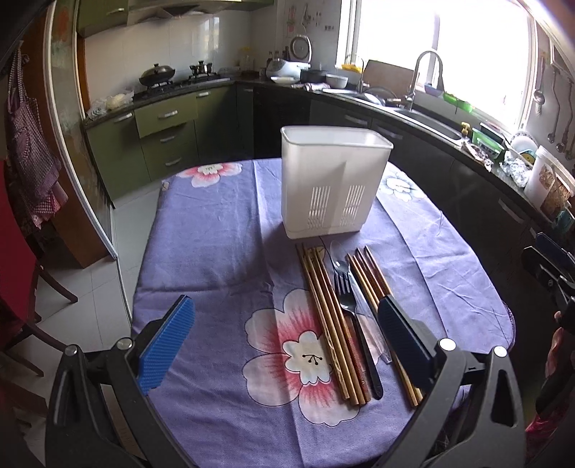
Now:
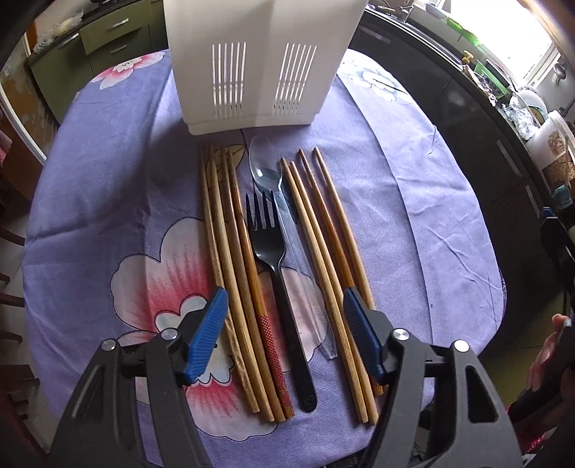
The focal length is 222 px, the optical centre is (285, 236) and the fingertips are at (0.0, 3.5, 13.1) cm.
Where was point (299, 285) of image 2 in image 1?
[367, 322]
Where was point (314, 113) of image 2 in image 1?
[362, 223]
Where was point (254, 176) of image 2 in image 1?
[334, 266]
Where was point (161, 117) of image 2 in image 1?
[263, 223]
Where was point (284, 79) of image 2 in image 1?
[347, 205]
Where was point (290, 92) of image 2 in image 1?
[350, 212]
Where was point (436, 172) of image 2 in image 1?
[443, 247]
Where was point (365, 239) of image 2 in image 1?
[400, 295]
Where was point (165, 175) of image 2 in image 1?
[278, 263]
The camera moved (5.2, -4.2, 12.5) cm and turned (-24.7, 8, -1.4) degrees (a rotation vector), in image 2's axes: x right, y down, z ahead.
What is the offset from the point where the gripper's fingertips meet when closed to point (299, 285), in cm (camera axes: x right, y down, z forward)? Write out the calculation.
Match in image 1: (367, 322)
Lens distortion: too large to triangulate
Depth by eye: about 15.8 cm
Right of the camera = (x - centre x) * depth / focal length = (299 - 285) * 15.8 / 222 = 1.0 cm
Down from the camera = (y - centre y) * depth / focal length = (285 - 236) * 15.8 / 222 = 3.5 cm
Offset = (right, down, depth) - fingertips = (1.0, 3.5, 15.8) - (0.0, 3.5, 13.1) = (1.0, 0.0, 2.7) cm
Between the fingers? no
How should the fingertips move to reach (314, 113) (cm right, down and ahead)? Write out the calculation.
Match in image 1: (362, 223)
Lens distortion: too large to triangulate
Depth by eye: about 19.9 cm
Right of the camera: about 3.0 cm
Down from the camera: about -12.5 cm
Offset = (right, down, depth) - fingertips = (3.0, -12.5, 19.9) - (0.0, 3.5, 13.1) = (3.0, -16.0, 6.8) cm
Between the fingers? no
